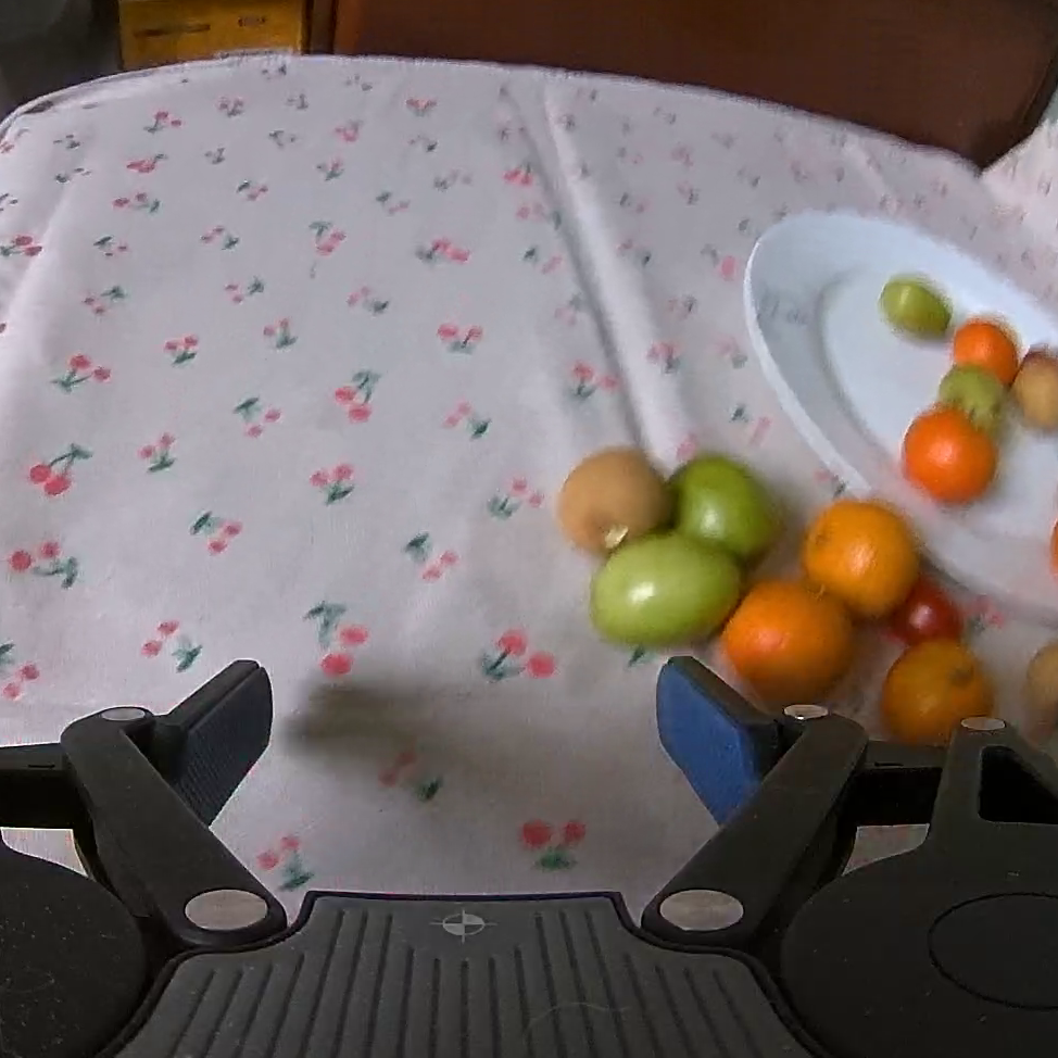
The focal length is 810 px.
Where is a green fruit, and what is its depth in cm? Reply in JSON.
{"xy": [667, 588], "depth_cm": 17.8}
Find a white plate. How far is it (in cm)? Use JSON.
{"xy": [847, 377], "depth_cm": 26.4}
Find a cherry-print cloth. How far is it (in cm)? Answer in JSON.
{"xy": [262, 357], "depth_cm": 23.3}
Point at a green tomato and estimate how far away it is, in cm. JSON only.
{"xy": [914, 307], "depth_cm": 27.8}
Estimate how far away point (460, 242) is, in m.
0.283
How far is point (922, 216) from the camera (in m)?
0.371
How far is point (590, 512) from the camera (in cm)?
19.4
